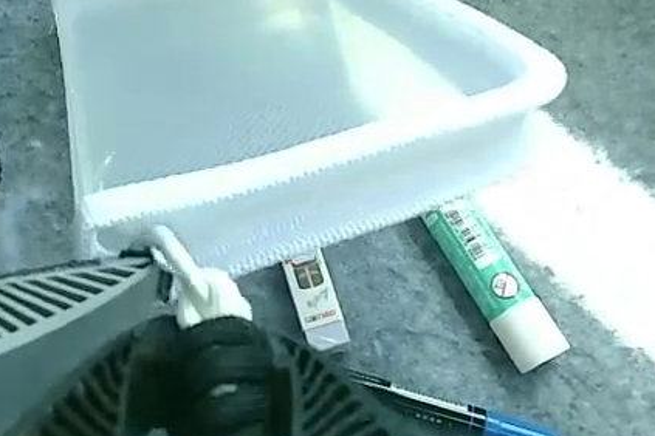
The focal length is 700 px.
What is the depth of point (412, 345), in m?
0.265
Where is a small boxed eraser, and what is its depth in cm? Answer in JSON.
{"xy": [307, 272], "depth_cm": 26.3}
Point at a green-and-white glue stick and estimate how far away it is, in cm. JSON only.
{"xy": [521, 322], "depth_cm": 25.0}
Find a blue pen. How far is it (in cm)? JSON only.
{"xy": [496, 427], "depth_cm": 24.4}
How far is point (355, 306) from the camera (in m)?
0.271
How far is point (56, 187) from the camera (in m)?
0.299
